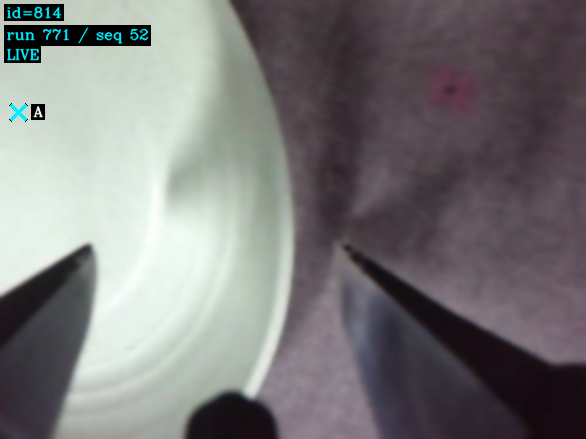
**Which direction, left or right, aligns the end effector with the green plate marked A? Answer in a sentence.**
The green plate marked A lies to the gripper's left.

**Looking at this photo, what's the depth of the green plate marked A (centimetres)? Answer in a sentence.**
Seen from the camera, the green plate marked A lies at a depth of 17.0 centimeters.

